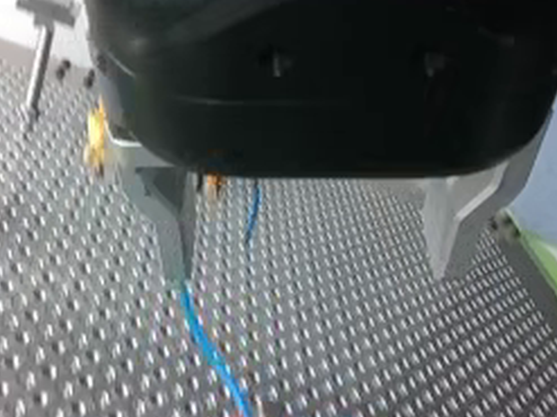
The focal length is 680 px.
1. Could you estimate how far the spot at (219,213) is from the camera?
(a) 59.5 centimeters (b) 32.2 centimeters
(a) 59.5 centimeters
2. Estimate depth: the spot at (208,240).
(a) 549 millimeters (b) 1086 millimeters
(a) 549 millimeters
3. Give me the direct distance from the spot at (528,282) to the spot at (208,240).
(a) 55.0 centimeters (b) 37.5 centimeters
(b) 37.5 centimeters
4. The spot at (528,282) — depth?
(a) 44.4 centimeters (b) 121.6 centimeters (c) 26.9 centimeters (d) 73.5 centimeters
(d) 73.5 centimeters
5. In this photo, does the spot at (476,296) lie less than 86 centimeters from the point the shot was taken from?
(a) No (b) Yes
(b) Yes
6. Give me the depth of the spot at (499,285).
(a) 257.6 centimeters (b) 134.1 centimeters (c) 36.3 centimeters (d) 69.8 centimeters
(d) 69.8 centimeters
